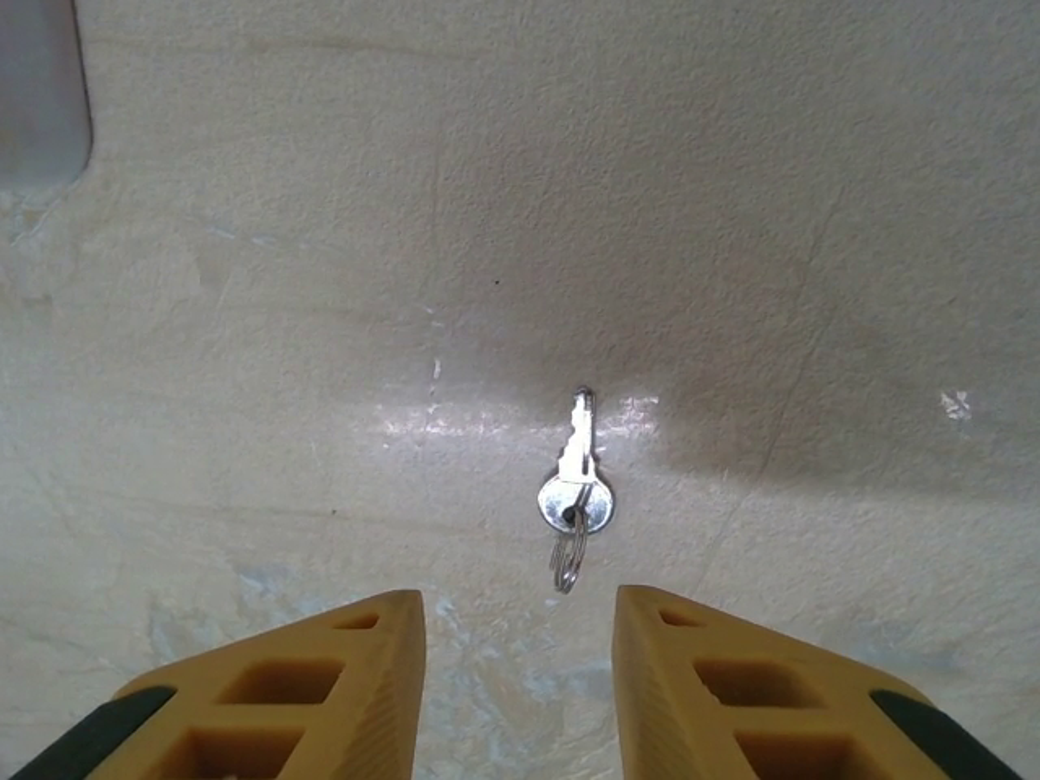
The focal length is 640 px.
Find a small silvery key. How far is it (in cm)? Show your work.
Pixel: (576, 499)
Edges: (538, 496), (605, 484)
Size in the image = √((605 − 538)² + (496 − 484)²) = 68 px
Actual size ≈ 1.3 cm
Depth = focal length × actual size / size in the image = 640 × 1.3 / 68 = 12.2 cm
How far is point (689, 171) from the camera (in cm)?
9.1
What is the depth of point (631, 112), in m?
0.09
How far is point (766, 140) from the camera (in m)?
0.09
